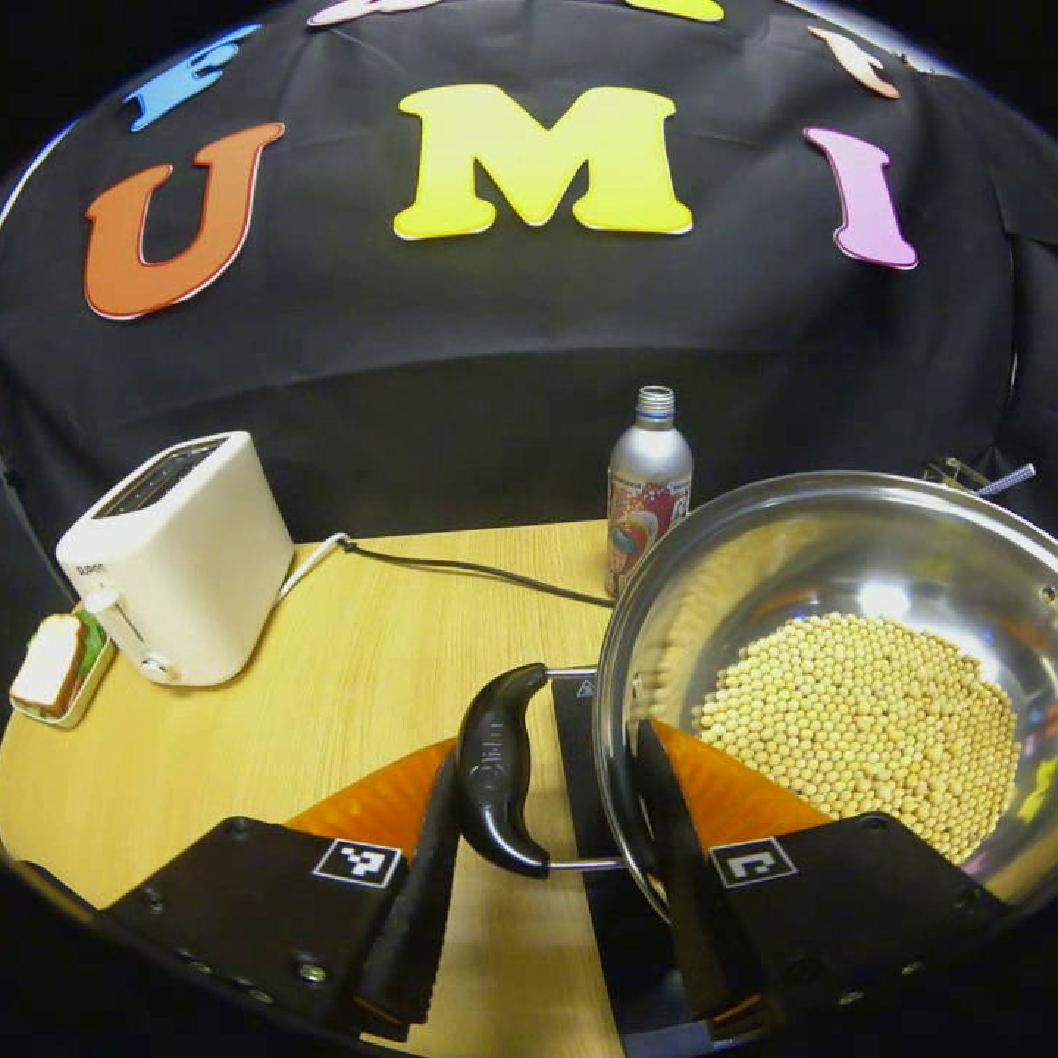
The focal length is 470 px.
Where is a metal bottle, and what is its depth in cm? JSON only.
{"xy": [648, 492], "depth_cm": 30.5}
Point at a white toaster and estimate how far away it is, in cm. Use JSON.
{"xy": [180, 554], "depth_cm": 22.9}
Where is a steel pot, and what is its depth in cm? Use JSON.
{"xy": [897, 551], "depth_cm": 19.2}
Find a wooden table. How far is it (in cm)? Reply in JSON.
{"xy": [337, 692], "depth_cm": 27.0}
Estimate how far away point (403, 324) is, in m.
0.43
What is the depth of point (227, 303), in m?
0.35
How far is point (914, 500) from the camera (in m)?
0.18
